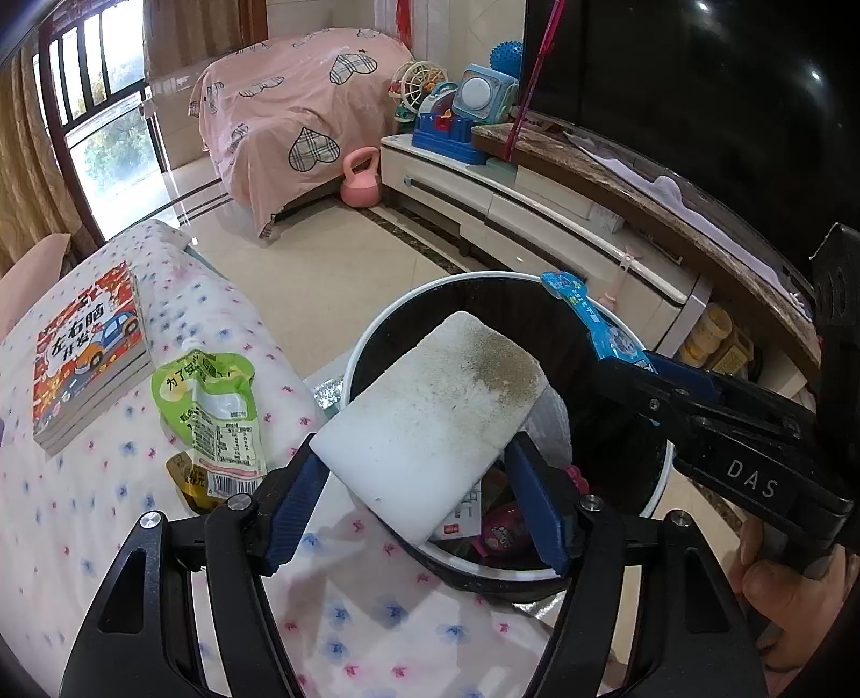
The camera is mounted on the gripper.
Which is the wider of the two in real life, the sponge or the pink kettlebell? the pink kettlebell
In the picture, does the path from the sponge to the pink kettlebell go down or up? up
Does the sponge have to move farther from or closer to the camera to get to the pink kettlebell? farther
